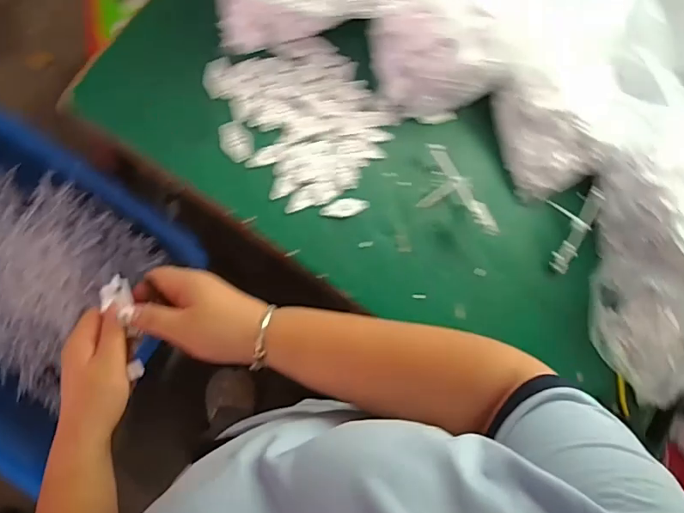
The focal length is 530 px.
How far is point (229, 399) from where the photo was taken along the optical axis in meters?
1.281

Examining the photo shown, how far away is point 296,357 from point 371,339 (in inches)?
2.39

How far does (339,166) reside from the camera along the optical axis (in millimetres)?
710

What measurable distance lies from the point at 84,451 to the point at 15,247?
82.5cm

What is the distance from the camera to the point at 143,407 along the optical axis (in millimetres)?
1370

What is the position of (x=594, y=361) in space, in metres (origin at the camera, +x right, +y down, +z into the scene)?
(0.451, 0.161, 0.835)

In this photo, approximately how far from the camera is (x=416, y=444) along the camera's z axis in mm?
284

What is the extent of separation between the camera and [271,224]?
681 millimetres

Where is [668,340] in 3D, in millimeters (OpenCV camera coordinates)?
(604, 121, 811)

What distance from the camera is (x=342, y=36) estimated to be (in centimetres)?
72.8

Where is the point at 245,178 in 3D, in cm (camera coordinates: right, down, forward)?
(-12.3, -10.2, 67.9)

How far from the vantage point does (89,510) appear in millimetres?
362

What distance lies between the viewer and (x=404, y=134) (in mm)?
753

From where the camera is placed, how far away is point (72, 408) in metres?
0.375
